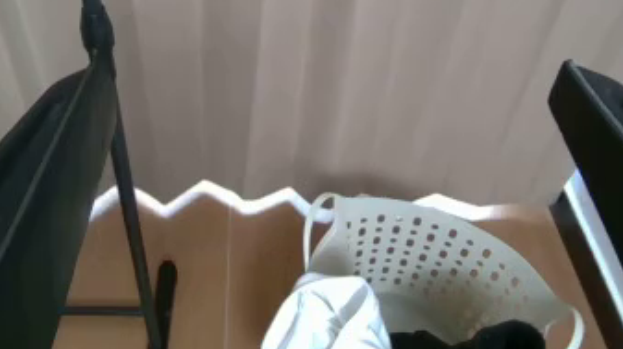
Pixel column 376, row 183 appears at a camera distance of 1.5 meters.
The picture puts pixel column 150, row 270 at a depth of 1.4 meters.
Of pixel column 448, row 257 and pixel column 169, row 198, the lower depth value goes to pixel column 448, row 257.
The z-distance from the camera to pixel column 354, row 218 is 1.2 meters.
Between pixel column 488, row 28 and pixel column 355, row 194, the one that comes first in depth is pixel column 488, row 28.
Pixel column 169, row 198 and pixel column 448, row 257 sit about 0.7 meters from each other.
